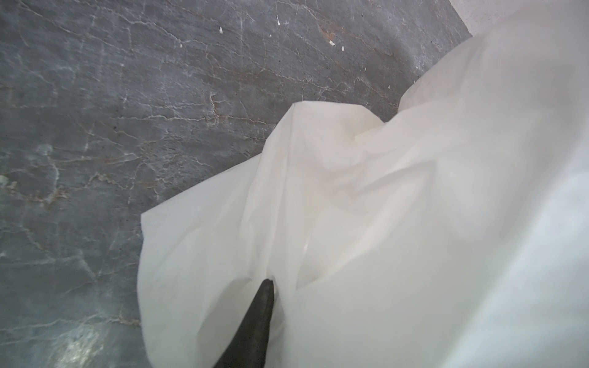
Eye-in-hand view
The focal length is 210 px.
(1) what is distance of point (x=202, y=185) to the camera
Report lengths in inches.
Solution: 5.2 inches.
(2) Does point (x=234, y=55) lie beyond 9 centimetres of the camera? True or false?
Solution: True.
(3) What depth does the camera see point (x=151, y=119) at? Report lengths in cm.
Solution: 12.5 centimetres.
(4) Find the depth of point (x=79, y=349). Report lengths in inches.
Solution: 3.9 inches.
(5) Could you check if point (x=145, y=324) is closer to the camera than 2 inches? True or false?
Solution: False.
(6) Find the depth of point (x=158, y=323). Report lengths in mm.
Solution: 113 millimetres.
